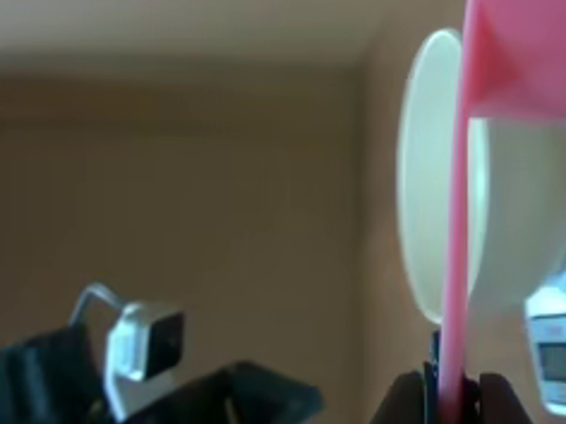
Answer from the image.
Operator: Determine whether the point at (185, 415) or the point at (75, 243) is closer to the camera.
Robot: the point at (185, 415)
Operator: how far away is the point at (300, 80) from the camera in this shot
Give it in millimeters.
Robot: 1231 mm
Operator: what's the real distance the point at (75, 243) to the point at (46, 240)
Give it in millimeters.
Robot: 37 mm
